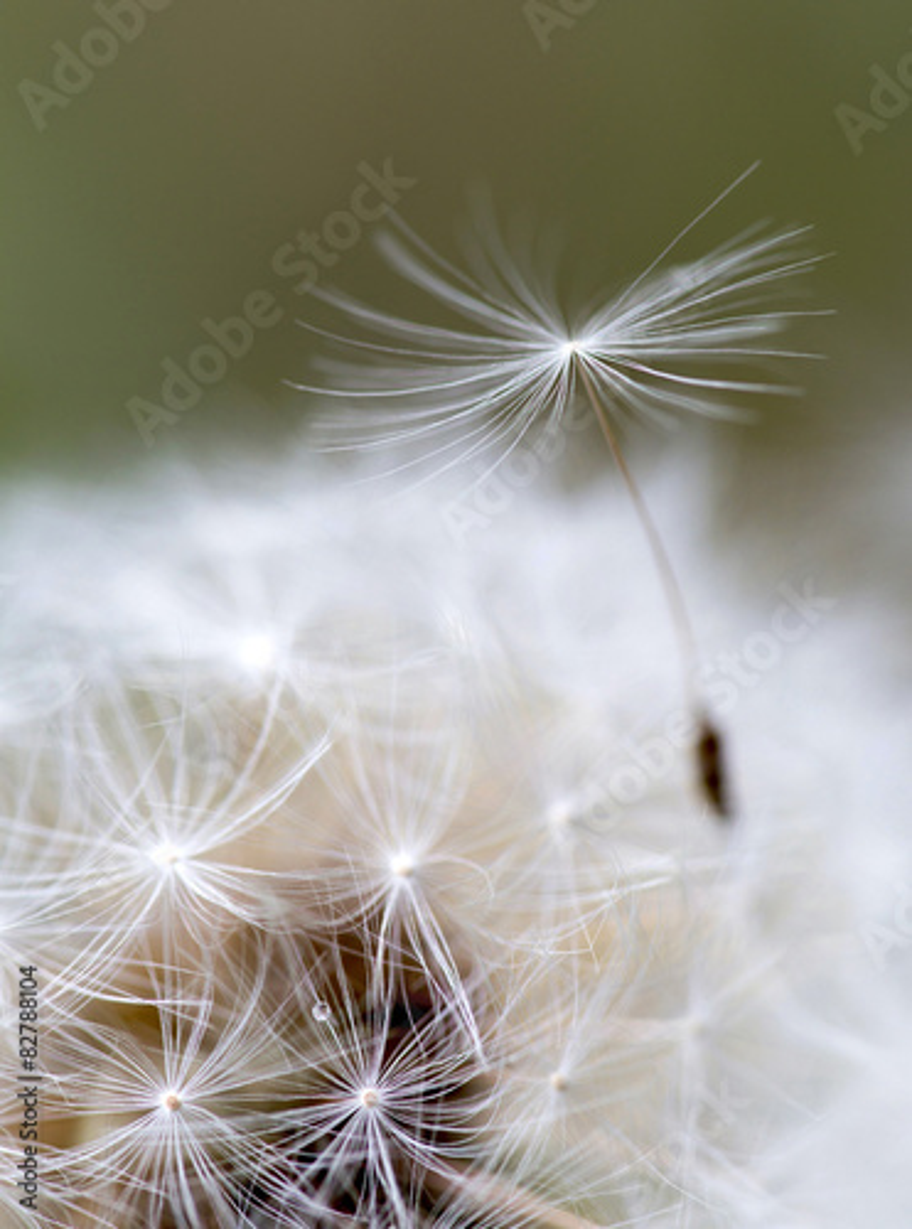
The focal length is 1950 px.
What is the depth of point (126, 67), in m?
0.053
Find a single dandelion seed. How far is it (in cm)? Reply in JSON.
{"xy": [566, 365], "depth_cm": 4.1}
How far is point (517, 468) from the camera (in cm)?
4.3
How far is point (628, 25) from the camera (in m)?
0.053
